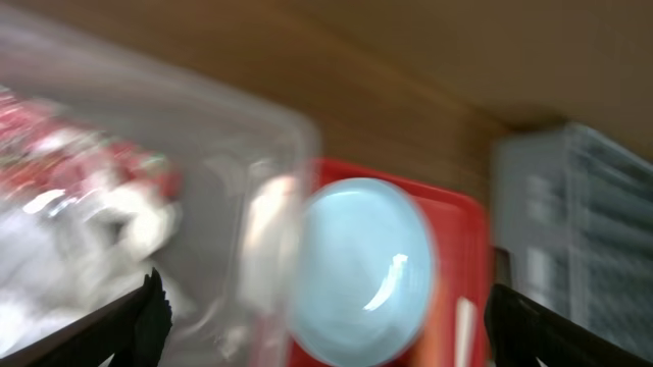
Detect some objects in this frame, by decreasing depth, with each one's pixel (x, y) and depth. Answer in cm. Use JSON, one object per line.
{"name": "red plastic tray", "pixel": [458, 225], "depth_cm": 42.1}
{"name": "gray plastic crate", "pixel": [573, 213], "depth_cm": 39.2}
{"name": "light blue bowl", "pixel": [367, 266], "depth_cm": 34.8}
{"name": "clear plastic container", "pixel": [242, 159], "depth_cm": 29.5}

